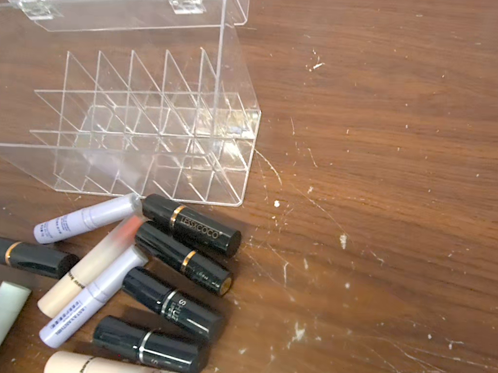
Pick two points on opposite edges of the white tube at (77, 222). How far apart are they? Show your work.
True span: about 8.8 cm
Edge pixels: (35, 237), (139, 201)
Span in the image = sqrt((139 - 35)^2 + (237 - 201)^2) = 110 px
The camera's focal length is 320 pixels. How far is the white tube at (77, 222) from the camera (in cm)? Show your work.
Depth = focal length * true span / span in the image = 320 * 8.8 / 110 = 25.6 cm
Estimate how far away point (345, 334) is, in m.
0.220
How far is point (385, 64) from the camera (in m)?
0.307
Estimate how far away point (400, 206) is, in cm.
25.1
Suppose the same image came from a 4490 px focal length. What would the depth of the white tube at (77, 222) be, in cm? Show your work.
Depth = focal length * true span / span in the image = 4490 * 8.8 / 110 = 359.2 cm
